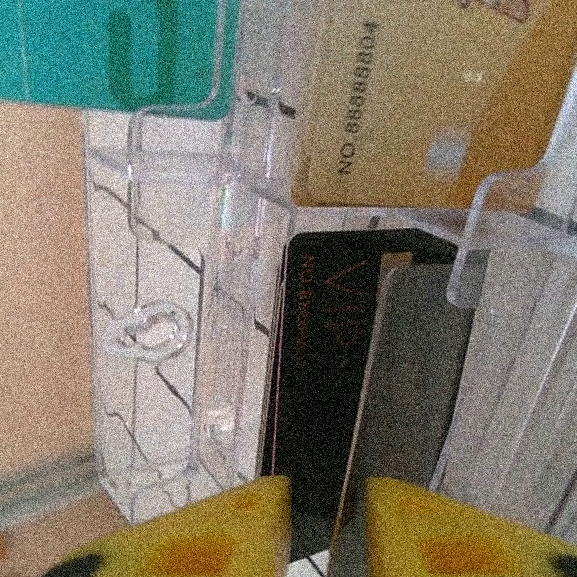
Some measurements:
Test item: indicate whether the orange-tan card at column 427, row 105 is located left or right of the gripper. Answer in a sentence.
That's right.
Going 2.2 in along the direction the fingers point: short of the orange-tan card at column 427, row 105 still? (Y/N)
N
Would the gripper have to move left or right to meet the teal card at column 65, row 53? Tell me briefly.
Should be left.
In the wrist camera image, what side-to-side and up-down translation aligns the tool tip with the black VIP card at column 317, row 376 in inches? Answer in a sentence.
Translate 0.1 in to the left and 0.7 in up.
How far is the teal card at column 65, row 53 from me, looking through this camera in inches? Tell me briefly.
4.1 in or so.
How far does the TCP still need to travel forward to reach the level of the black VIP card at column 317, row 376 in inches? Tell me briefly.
Approx. 0.6 in.
